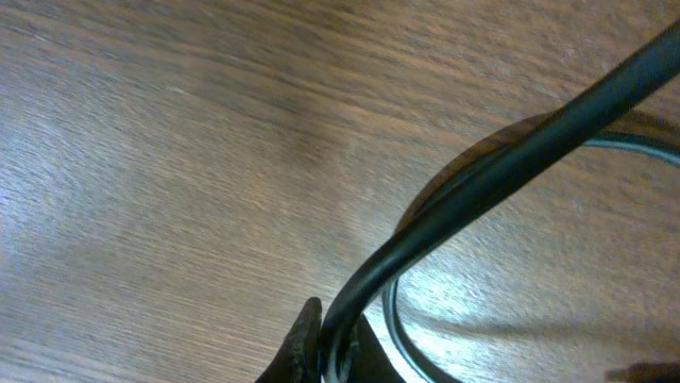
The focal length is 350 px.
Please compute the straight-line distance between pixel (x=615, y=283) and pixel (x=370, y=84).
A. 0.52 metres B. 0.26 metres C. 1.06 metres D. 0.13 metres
D.
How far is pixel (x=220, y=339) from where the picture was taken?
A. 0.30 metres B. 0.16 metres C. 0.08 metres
B.
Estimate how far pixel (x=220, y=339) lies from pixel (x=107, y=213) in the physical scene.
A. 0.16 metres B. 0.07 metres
B.
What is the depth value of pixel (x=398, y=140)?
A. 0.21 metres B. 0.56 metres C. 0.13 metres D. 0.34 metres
C.
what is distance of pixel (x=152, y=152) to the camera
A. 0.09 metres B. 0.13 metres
B.
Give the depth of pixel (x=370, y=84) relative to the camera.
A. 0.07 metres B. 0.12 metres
B.
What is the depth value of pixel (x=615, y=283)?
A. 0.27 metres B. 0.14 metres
B.
